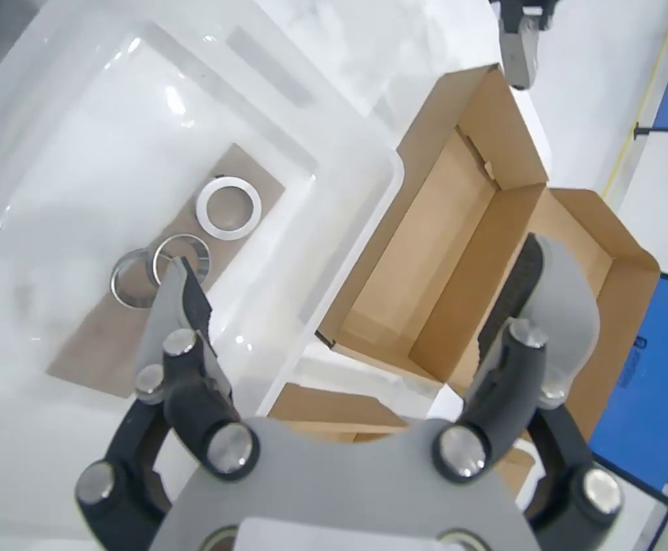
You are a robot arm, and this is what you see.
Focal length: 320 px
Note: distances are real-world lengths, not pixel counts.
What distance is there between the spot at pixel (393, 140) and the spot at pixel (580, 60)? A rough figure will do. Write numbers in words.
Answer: Two hundred fifty-four centimetres.
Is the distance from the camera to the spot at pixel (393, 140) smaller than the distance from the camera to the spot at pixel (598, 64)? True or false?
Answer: True.
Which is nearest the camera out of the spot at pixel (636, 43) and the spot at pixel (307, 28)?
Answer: The spot at pixel (307, 28).
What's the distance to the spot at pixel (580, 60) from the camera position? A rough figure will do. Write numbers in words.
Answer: One hundred eighty-three centimetres.
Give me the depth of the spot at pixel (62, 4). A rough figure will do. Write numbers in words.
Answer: Fifteen centimetres.
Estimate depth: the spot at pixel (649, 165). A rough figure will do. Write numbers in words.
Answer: Two hundred sixty-four centimetres.
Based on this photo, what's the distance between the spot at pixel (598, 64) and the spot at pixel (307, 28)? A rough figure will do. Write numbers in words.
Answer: Two hundred ninety-three centimetres.
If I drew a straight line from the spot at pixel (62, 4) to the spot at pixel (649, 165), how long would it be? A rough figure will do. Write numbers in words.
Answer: Four hundred nine centimetres.
